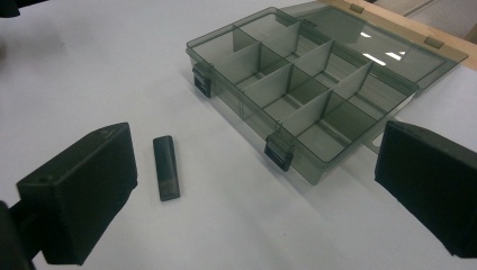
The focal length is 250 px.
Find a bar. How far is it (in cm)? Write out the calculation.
Location: (167, 167)
Edges: (157, 169), (176, 166)
Apparent size = sqrt((176 - 157)^2 + (169 - 166)^2) = 19 px
True size ≈ 1.6 cm
Depth = focal length * true size / apparent size = 250 * 1.6 / 19 = 21.1 cm
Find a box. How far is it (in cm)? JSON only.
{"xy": [298, 84], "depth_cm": 25.0}
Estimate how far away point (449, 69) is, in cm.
28.5
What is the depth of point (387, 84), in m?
0.238
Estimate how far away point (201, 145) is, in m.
0.235
